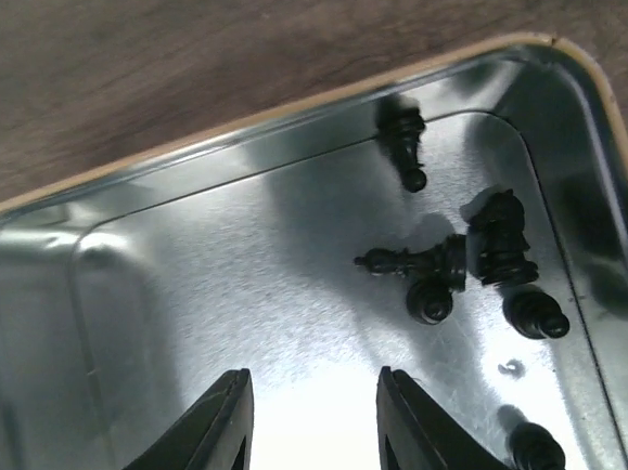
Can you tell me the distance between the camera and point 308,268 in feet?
0.520

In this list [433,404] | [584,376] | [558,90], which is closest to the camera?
[433,404]

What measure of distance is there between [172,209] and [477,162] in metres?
0.117

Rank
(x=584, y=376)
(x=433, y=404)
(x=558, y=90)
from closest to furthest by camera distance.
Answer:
1. (x=433, y=404)
2. (x=558, y=90)
3. (x=584, y=376)

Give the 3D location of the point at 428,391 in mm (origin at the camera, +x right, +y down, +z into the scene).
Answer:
(41, 55, 149)

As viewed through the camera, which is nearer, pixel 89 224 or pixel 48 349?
pixel 48 349

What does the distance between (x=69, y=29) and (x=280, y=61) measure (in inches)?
3.81

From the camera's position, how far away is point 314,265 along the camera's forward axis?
0.158 metres

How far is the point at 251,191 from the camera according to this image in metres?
0.164

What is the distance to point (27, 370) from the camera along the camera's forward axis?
5.35 inches

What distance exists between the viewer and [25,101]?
184mm

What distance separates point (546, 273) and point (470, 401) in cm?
5.1

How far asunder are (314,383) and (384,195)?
7.4 cm

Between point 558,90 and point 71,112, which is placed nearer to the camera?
point 558,90

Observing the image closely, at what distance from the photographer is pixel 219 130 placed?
118 millimetres

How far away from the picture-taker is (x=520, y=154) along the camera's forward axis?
0.149 metres

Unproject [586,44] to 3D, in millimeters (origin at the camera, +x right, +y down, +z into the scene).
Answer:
(96, -67, 150)

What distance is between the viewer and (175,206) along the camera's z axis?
0.169m

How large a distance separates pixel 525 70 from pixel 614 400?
0.109 metres

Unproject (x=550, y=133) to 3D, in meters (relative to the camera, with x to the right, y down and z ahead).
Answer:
(0.071, -0.031, 0.128)

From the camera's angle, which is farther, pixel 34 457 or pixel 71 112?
pixel 71 112

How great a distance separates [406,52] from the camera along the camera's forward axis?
0.160m

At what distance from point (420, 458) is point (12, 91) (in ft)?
0.710
